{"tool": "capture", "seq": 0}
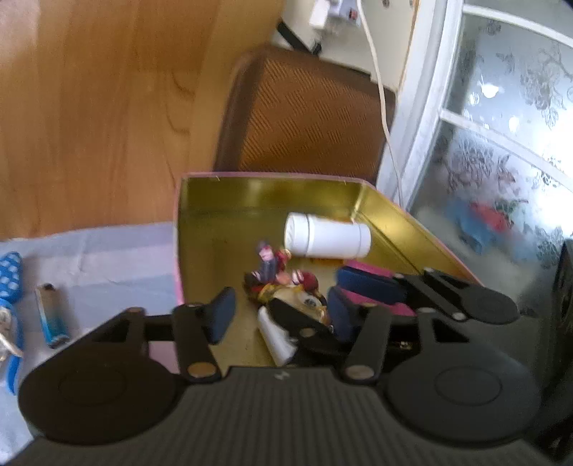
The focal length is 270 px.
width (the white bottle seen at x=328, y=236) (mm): 49
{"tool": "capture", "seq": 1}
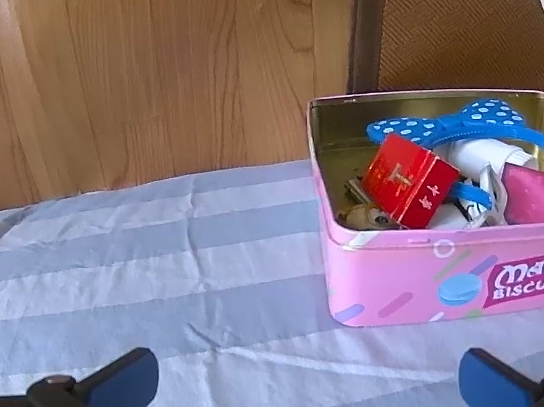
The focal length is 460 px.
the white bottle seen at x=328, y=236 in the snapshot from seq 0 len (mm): 113
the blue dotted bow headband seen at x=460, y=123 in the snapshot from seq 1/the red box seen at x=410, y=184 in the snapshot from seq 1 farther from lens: blue dotted bow headband
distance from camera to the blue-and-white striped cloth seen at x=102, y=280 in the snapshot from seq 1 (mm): 348
